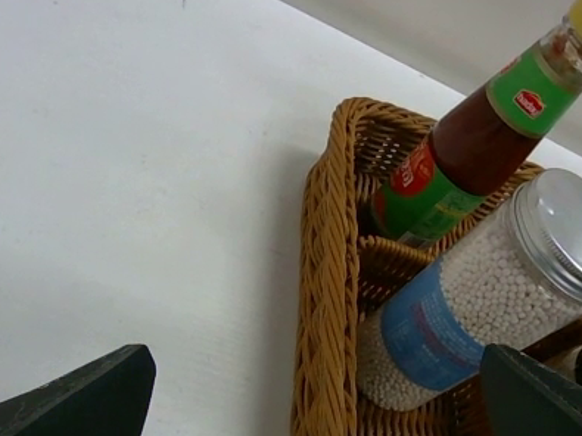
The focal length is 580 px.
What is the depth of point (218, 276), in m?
0.327
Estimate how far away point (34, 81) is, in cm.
33.5
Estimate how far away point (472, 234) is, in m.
0.254
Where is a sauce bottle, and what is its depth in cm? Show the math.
Position in the image: (479, 145)
Endpoints: (471, 95), (527, 152)
Size in pixels = sqrt((527 - 471)^2 + (152 - 95)^2) = 80 px
Physical size: about 4.2 cm
Depth = focal length * physical size / size in pixels = 580 * 4.2 / 80 = 30.4 cm
